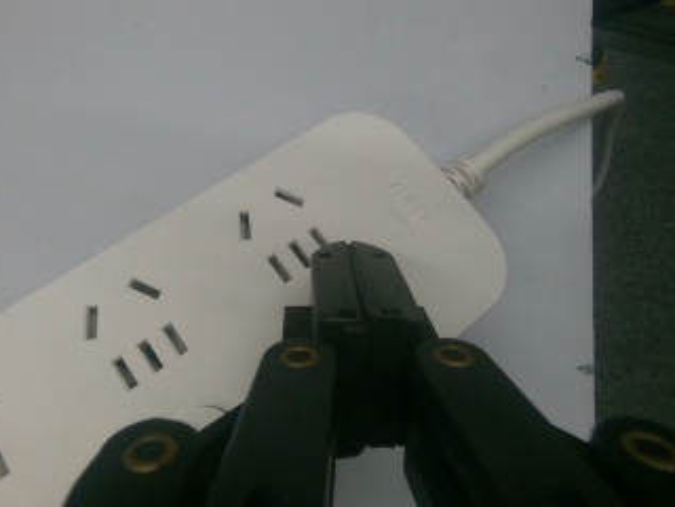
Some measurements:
camera depth of the strip at (114,307)	4 inches
closer: point (490,138) or point (650,320)	point (490,138)
larger camera distance point (665,165) or point (203,322)	point (665,165)
point (418,53) z-depth	7 inches
